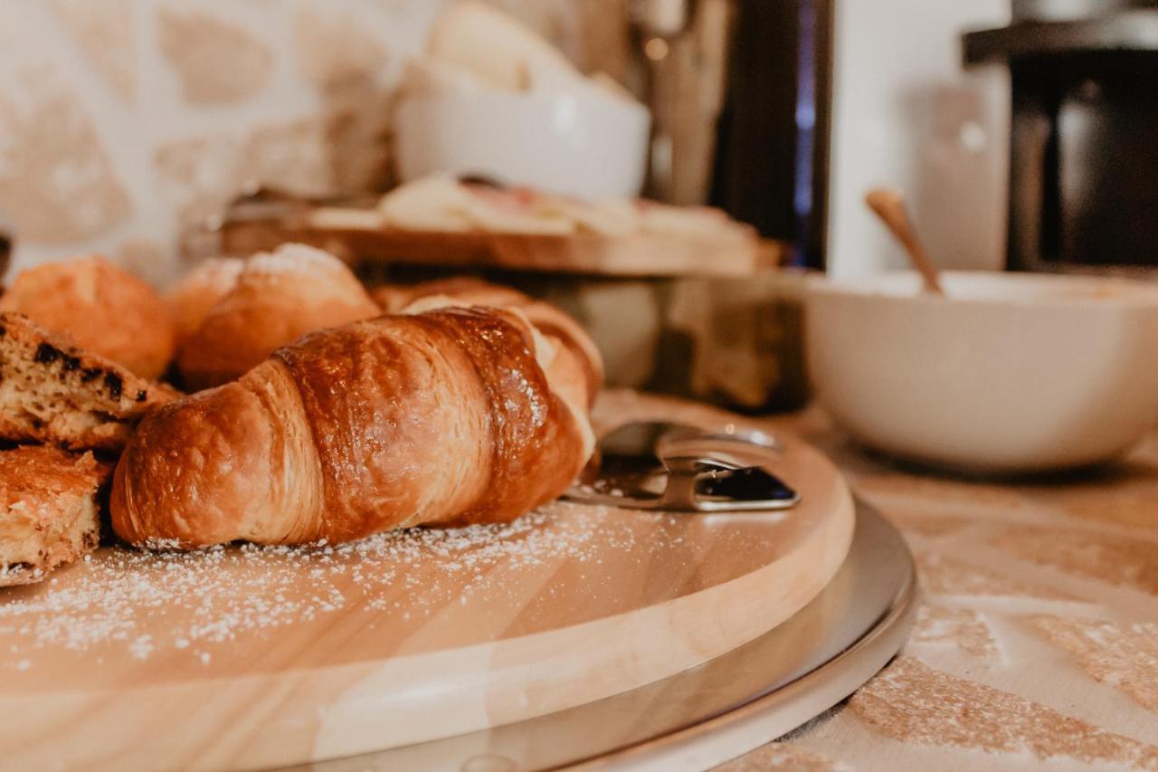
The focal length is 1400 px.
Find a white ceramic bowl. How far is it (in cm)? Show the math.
Location: (527, 140)
Edges: (397, 131), (645, 149)
Apparent size = sqrt((645 - 397)^2 + (149 - 131)^2) = 249 px
Actual size: about 12.9 cm
Depth = focal length * actual size / apparent size = 1400 * 12.9 / 249 = 72.5 cm
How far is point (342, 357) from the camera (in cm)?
39.6
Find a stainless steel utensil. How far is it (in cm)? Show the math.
Location: (685, 471)
Edges: (585, 469), (798, 494)
Apparent size = sqrt((798 - 585)^2 + (494 - 469)^2) = 214 px
Actual size: about 6.8 cm
Depth = focal length * actual size / apparent size = 1400 * 6.8 / 214 = 44.5 cm
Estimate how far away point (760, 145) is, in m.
0.77
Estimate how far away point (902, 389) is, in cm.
53.4
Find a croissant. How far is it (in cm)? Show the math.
Location: (364, 436)
Edges: (114, 488), (590, 387)
Apparent size = sqrt((590 - 114)^2 + (488 - 387)^2) = 487 px
Actual size: about 13.5 cm
Depth = focal length * actual size / apparent size = 1400 * 13.5 / 487 = 38.8 cm
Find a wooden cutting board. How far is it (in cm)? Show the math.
Location: (521, 248)
Edges: (224, 239), (785, 257)
Apparent size = sqrt((785 - 224)^2 + (257 - 239)^2) = 561 px
Actual size: about 24.4 cm
Depth = focal length * actual size / apparent size = 1400 * 24.4 / 561 = 60.9 cm
